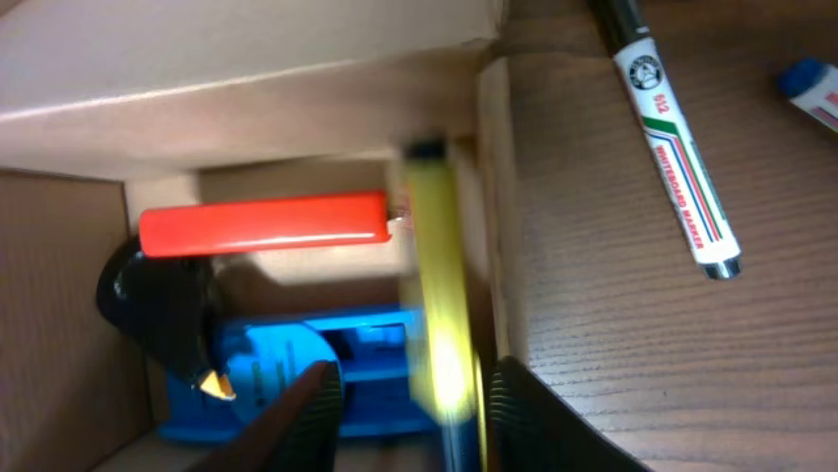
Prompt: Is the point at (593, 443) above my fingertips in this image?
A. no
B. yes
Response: A. no

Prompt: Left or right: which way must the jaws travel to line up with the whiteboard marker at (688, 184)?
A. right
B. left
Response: A. right

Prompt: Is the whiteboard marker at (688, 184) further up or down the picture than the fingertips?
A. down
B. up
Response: B. up

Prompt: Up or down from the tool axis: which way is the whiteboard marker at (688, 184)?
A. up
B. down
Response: A. up

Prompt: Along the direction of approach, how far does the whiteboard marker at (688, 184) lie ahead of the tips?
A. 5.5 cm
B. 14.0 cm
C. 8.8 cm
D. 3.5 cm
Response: C. 8.8 cm

